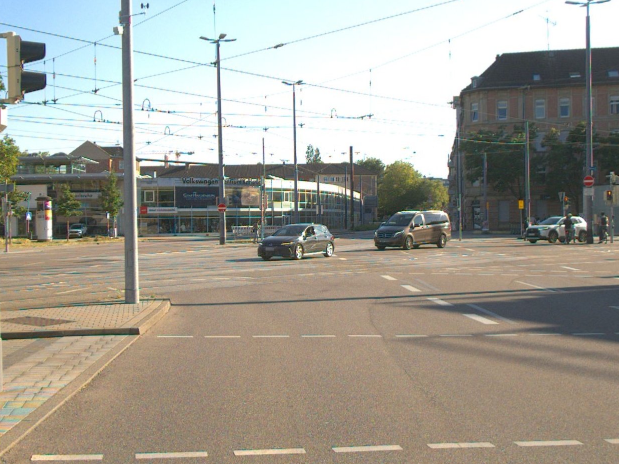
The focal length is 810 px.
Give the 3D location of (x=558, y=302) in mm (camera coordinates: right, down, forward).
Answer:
(5151, 1399, 17107)

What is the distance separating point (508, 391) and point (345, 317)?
20.8 ft

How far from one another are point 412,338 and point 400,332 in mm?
509

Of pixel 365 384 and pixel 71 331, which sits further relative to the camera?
pixel 71 331

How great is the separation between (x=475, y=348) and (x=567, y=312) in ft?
17.3

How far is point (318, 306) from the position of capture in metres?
15.7

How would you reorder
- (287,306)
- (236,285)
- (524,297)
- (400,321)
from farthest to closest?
(236,285) → (524,297) → (287,306) → (400,321)

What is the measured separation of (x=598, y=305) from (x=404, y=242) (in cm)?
2587

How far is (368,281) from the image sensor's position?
2140 centimetres

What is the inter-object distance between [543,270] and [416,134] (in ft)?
43.6

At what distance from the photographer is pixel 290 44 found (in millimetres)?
19513

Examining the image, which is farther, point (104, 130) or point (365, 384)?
point (104, 130)

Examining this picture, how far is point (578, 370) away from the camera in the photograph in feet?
30.2

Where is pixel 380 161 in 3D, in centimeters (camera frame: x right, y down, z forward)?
(501, -478, 5774)

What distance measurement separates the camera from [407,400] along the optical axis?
7485 mm

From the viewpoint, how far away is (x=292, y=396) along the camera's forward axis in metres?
7.40

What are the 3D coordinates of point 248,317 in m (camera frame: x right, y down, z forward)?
(-1.05, 1.39, 13.77)

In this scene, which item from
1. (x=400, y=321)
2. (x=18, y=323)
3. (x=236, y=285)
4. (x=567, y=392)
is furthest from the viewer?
(x=236, y=285)

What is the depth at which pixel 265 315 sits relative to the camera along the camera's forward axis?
14022 mm

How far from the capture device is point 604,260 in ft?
102

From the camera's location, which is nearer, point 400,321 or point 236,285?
point 400,321

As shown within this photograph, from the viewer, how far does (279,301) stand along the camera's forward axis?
16.5 metres

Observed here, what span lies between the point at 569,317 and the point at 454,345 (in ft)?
14.5
